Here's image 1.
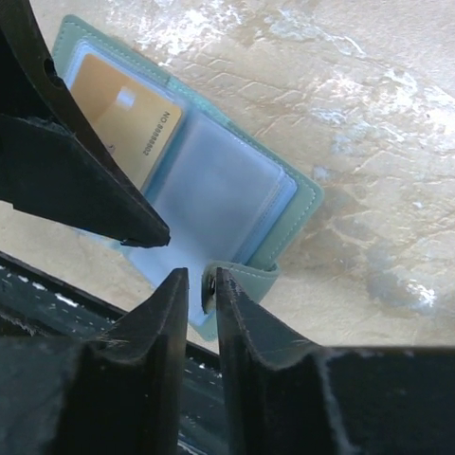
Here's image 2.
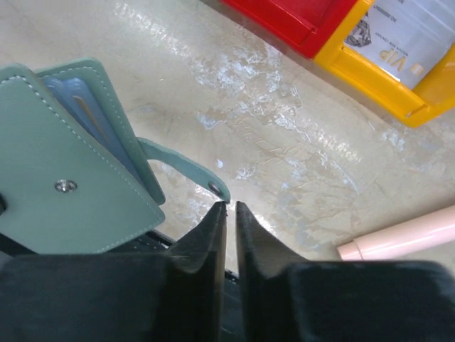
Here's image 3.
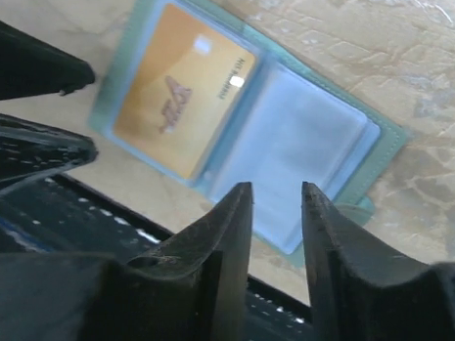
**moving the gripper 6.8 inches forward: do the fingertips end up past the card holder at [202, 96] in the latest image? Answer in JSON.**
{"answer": true}

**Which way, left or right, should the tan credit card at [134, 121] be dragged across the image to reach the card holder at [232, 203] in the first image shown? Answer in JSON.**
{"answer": "right"}

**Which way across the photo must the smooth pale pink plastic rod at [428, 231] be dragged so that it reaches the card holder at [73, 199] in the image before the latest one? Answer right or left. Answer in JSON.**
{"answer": "left"}

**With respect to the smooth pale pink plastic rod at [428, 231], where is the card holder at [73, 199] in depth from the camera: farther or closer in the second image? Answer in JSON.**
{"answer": "closer"}

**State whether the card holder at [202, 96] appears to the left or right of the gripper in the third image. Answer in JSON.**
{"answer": "left"}

